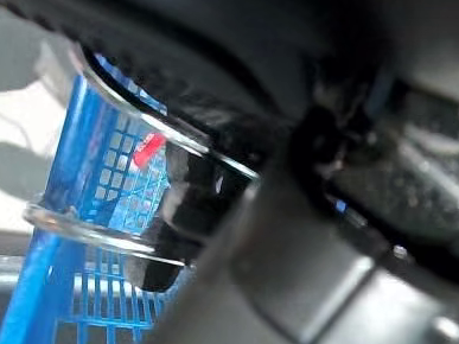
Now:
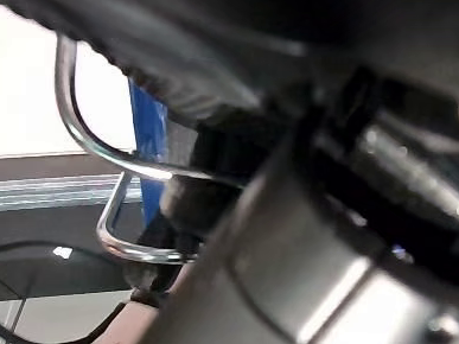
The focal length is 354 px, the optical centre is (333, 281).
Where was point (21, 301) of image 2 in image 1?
out of view
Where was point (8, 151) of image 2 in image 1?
out of view
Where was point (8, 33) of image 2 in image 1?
out of view
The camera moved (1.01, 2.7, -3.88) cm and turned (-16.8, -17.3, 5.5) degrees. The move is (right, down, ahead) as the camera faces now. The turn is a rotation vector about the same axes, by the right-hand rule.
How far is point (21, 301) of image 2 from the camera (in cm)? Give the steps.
Match in image 1: out of view, so can't triangulate
Depth: about 86.5 cm
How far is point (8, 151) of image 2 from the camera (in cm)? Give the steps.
Match in image 1: out of view, so can't triangulate
Depth: about 71.8 cm
